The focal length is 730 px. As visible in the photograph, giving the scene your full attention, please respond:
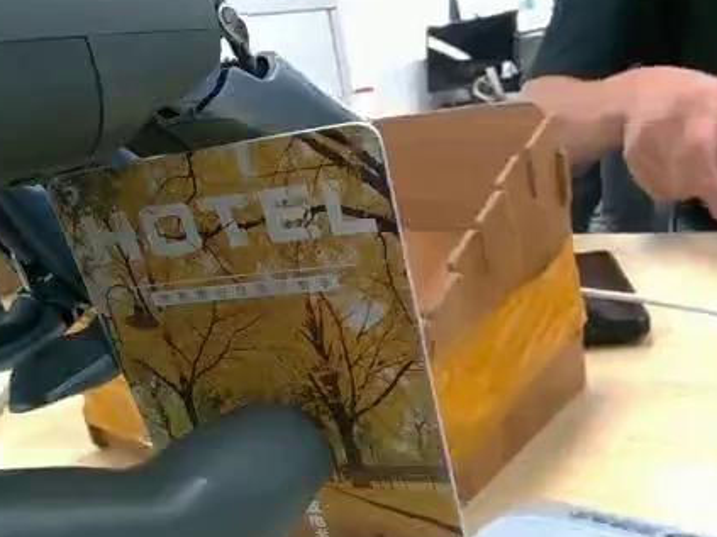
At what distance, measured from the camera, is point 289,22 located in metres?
0.659

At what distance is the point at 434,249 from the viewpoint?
0.382 metres

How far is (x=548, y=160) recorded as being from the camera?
0.997 ft

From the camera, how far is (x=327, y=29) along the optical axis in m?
0.697

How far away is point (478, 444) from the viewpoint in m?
0.275

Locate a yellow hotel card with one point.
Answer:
(275, 339)

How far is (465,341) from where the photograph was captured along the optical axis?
10.48 inches

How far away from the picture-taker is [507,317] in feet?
0.940
